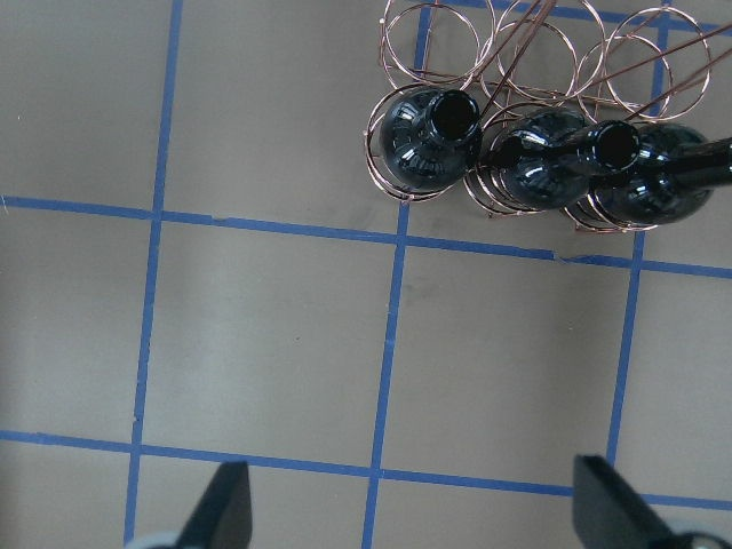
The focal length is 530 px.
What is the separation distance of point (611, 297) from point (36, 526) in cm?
63.4

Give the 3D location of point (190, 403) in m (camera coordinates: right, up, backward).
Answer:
(-0.185, -0.134, -0.535)

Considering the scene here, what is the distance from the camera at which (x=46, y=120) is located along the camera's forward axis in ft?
1.707

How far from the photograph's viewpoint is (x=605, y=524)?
0.413ft

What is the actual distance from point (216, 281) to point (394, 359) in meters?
0.194

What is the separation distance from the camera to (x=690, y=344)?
0.534 m

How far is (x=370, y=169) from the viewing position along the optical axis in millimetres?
521

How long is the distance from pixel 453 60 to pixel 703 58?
25.0cm

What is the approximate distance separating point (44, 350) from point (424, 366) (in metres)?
0.385

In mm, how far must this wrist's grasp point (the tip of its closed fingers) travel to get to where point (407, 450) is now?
398

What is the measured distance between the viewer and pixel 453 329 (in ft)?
1.747

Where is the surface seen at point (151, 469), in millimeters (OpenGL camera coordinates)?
(-226, -203, -539)

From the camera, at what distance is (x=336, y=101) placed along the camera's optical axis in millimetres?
521

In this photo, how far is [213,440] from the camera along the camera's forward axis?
1.763 feet

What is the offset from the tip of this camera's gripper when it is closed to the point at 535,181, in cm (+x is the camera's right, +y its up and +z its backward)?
(10.1, 12.1, -20.1)

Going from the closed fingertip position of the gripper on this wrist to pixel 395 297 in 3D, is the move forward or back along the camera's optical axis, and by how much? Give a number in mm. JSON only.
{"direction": "forward", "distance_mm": 371}

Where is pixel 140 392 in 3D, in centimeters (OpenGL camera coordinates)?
(-23.6, -12.3, -53.5)

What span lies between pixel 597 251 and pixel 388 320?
221mm

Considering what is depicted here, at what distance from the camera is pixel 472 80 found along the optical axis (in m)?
0.494

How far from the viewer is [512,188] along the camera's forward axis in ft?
1.245

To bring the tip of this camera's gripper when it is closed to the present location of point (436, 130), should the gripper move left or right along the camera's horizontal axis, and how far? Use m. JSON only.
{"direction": "right", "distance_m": 0.022}

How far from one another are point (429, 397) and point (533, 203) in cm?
24.5
